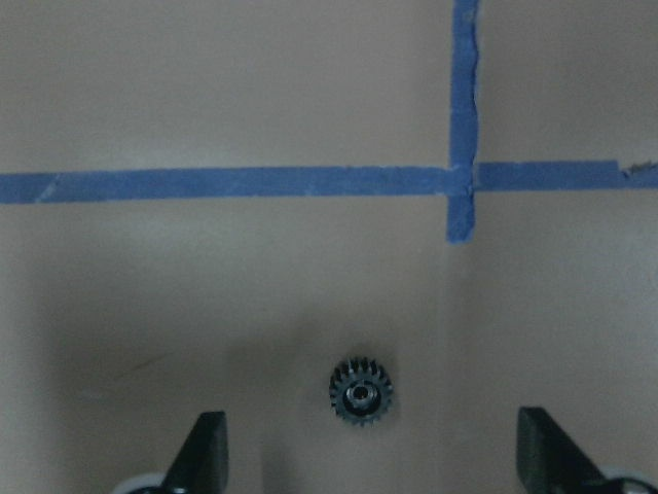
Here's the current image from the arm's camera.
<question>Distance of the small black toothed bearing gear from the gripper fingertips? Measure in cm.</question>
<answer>1.2 centimeters</answer>
